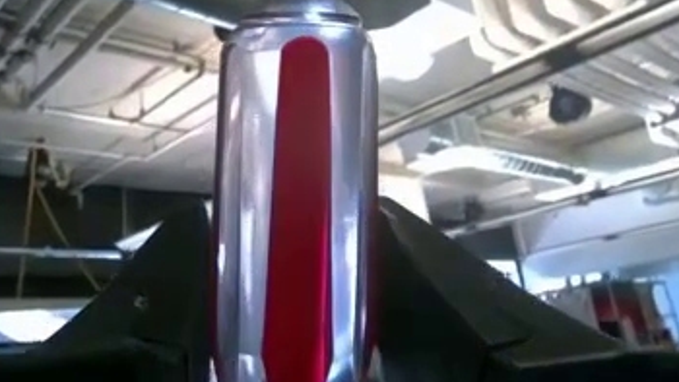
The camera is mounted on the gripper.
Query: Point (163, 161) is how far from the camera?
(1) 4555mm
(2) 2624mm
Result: 1
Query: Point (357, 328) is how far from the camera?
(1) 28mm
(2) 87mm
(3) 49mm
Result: 2
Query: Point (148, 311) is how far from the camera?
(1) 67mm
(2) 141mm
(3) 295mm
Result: 1
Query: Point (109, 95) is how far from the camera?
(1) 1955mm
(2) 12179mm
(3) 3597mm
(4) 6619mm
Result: 3
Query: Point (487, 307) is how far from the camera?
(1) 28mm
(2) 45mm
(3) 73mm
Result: 3
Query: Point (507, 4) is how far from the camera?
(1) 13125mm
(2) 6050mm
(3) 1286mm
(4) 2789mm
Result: 4
